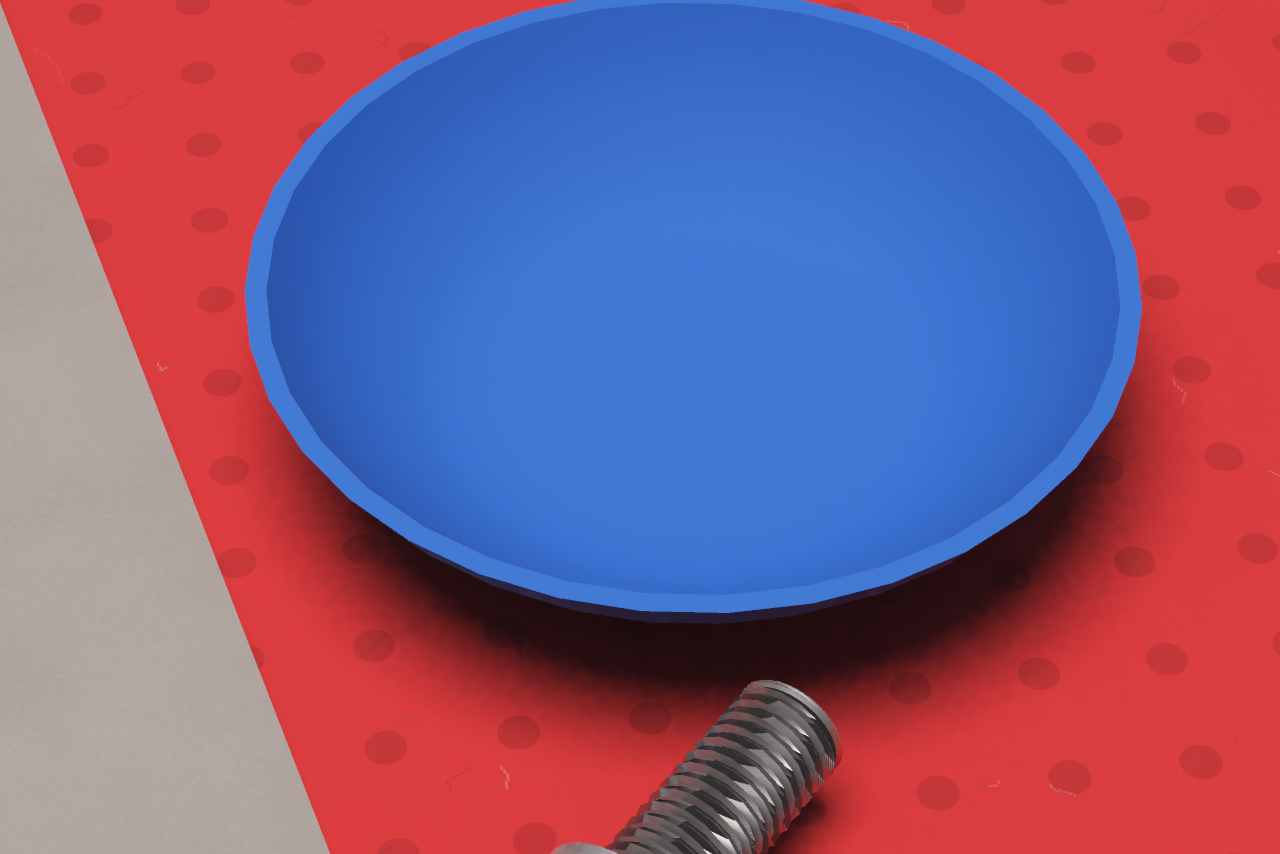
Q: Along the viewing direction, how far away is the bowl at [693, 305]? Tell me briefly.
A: The depth is 47.9 cm.
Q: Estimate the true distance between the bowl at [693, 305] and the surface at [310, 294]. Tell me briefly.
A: Close to 5.9 cm.
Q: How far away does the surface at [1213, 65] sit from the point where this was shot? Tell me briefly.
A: 52.3 cm.
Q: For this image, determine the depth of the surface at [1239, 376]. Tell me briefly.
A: I'd say 47.4 cm.
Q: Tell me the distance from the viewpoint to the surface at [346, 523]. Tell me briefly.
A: Estimated at 45.4 cm.
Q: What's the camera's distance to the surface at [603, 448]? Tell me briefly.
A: 45.8 cm from the camera.
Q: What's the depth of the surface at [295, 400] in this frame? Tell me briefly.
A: Approximately 43.2 cm.
